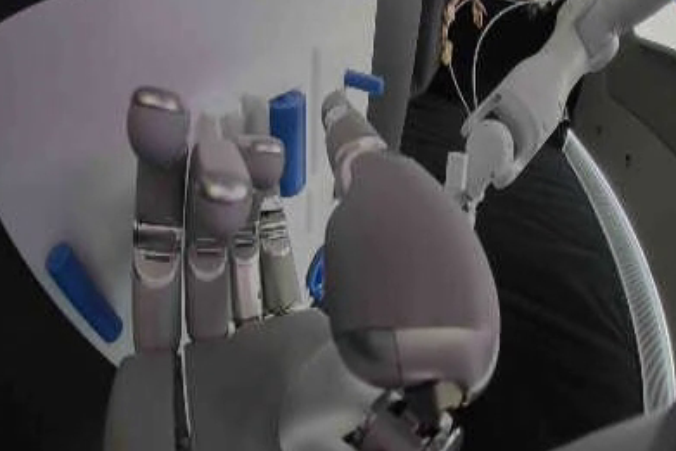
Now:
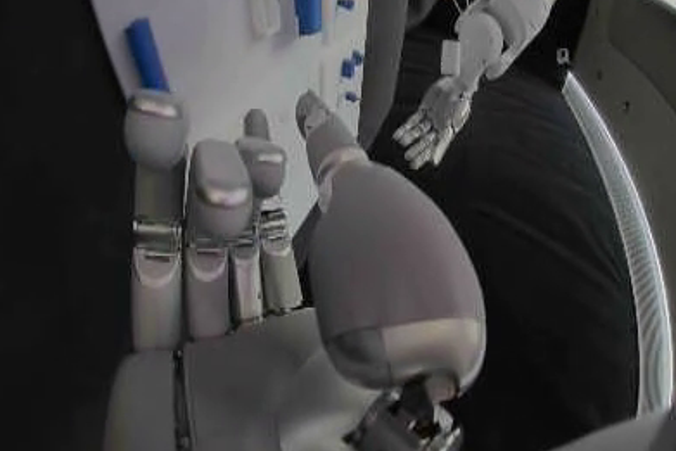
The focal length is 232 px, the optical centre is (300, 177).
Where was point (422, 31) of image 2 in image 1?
[424, 98]
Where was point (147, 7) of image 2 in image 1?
[76, 226]
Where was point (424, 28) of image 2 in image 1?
[425, 96]
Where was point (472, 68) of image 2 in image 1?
[479, 178]
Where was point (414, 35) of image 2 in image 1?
[415, 103]
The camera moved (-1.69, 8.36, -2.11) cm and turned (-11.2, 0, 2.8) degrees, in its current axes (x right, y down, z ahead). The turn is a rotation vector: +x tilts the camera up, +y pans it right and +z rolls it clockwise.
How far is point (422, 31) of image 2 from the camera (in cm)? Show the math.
In image 1: (424, 98)
Lens distortion: too large to triangulate
Depth by eye: about 224.5 cm
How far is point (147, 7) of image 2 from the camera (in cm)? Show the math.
In image 1: (76, 226)
Lens distortion: too large to triangulate
Depth by eye: about 10.0 cm
